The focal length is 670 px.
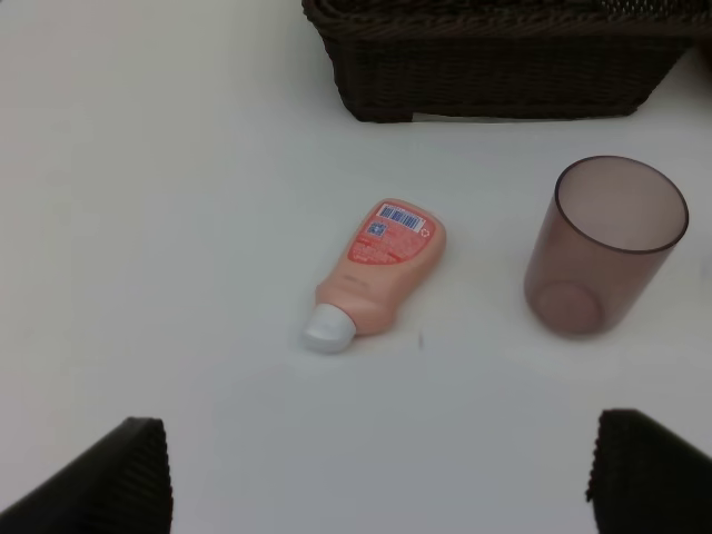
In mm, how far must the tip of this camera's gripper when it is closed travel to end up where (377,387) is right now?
280

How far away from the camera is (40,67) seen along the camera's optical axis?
567 millimetres

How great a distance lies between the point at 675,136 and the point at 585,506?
317 millimetres

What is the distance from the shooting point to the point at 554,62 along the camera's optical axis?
0.479 meters

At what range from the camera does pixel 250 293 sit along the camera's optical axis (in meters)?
0.439

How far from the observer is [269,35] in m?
0.604

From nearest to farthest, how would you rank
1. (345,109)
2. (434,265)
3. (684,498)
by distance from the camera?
(684,498) < (434,265) < (345,109)

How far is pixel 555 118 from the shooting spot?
54.0cm

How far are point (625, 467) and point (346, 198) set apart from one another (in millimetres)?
395

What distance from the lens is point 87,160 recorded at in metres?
0.505

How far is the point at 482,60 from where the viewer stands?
1.556 feet

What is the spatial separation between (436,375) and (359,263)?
83 mm

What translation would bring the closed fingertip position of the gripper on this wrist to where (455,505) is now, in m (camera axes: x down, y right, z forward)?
(0.095, 0.046, 0.237)

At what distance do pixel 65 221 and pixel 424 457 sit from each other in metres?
0.292

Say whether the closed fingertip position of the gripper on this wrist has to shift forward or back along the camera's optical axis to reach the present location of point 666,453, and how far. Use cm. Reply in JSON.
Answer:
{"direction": "back", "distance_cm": 2.4}

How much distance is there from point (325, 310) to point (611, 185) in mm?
180

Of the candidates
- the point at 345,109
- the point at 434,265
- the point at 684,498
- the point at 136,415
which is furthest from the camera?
the point at 345,109

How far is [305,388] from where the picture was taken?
0.400 metres

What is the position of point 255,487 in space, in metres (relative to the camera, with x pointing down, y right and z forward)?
(0.117, -0.057, 0.364)

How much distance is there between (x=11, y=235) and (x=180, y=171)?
121mm

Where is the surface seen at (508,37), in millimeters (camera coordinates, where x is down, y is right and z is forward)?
(-152, 96, 446)

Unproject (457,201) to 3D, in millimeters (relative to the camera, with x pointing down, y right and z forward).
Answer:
(-50, 70, 492)

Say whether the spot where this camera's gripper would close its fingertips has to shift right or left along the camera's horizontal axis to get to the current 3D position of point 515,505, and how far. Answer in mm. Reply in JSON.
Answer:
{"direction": "right", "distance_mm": 79}

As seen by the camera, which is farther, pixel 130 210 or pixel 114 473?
pixel 130 210

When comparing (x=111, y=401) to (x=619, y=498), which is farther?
(x=111, y=401)

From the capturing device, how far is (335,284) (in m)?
0.408

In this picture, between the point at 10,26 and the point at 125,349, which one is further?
the point at 10,26
